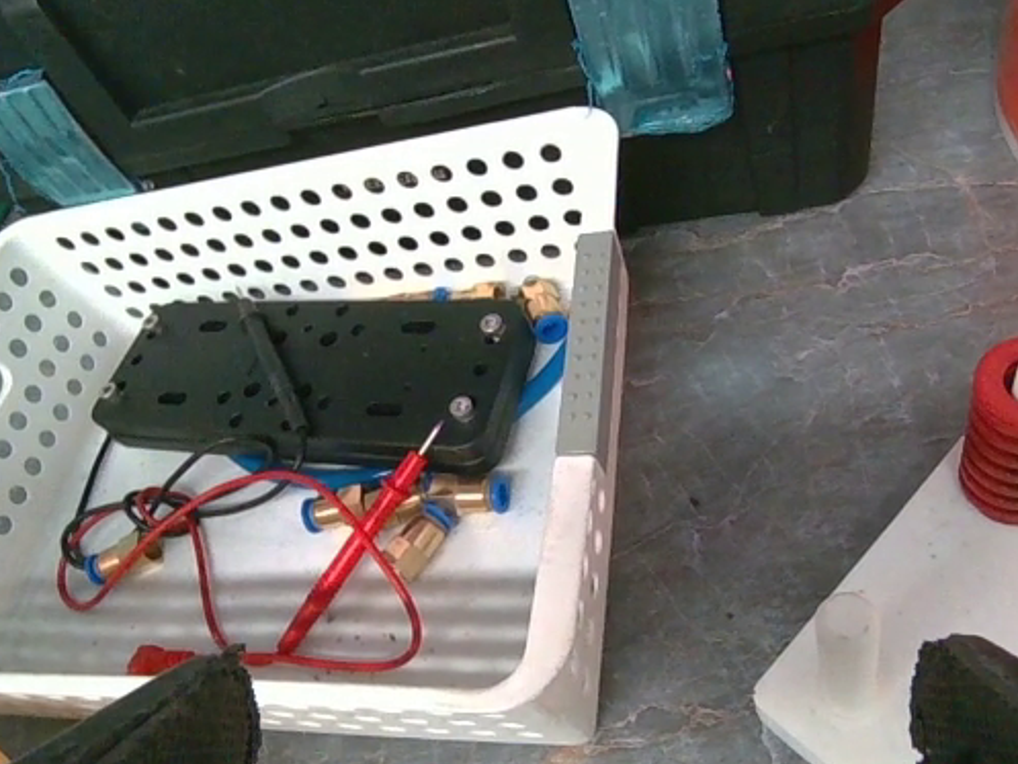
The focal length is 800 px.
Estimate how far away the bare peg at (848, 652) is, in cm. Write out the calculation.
Real size ≈ 1.3 cm
Edges: (818, 652), (877, 652)
Apparent size = 877 − 818 = 59 px
Depth = focal length × real size / apparent size = 800 × 1.3 / 59 = 17.6 cm
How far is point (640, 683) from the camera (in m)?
0.250
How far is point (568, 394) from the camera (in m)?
0.214
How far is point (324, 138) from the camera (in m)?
0.301
